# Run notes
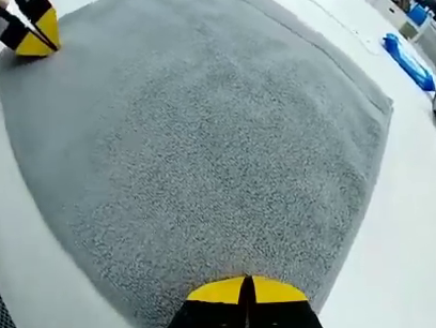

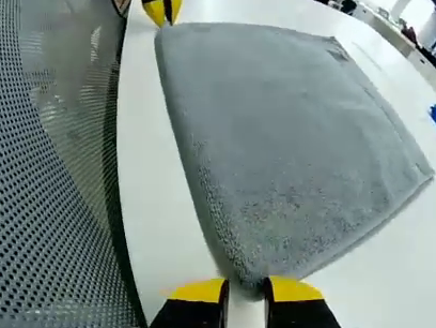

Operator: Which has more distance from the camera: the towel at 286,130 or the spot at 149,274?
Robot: towel at 286,130
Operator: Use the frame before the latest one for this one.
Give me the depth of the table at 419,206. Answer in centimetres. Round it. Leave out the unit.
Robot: 18
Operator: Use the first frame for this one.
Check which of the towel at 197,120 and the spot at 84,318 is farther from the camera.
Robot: towel at 197,120
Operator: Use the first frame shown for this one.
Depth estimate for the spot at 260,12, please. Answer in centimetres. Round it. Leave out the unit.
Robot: 25
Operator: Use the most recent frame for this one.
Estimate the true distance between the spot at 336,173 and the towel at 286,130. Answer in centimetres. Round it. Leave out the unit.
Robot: 6
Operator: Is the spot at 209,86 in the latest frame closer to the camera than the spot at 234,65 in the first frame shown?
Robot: No
